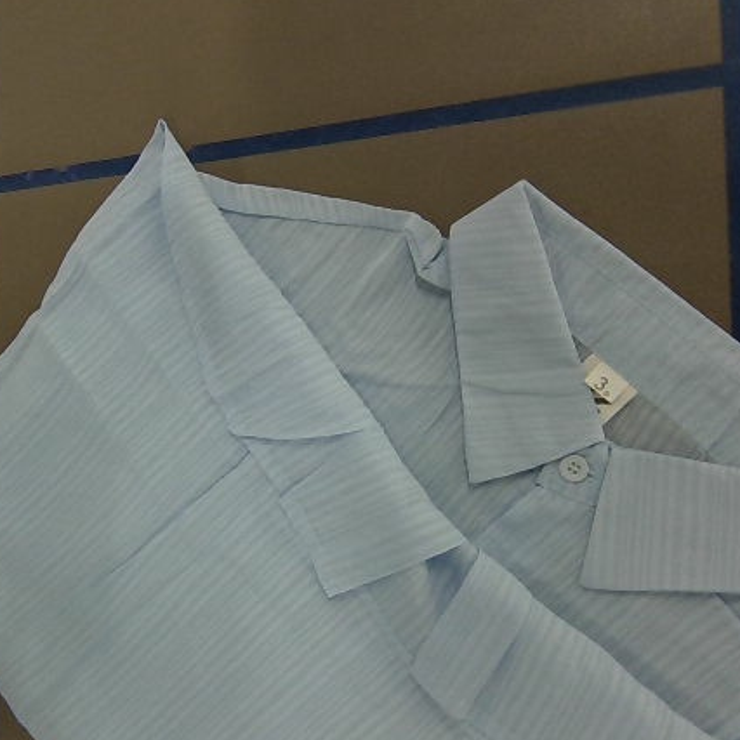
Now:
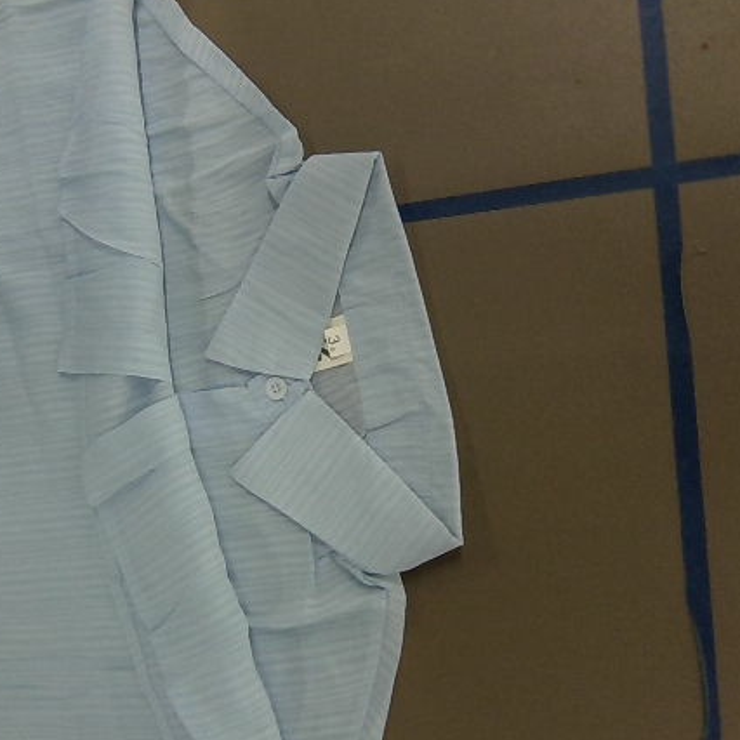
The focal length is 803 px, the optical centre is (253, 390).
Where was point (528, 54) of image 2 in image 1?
out of view
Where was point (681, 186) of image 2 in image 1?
out of view
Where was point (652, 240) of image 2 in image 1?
[718, 144]
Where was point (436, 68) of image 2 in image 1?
out of view
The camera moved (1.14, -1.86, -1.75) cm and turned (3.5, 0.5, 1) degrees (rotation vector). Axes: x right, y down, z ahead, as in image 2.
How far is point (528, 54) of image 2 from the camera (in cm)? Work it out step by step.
Match in image 1: out of view, so can't triangulate
Depth: about 39.2 cm
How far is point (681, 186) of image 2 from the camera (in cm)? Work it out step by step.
Match in image 1: out of view, so can't triangulate
Depth: about 36.5 cm
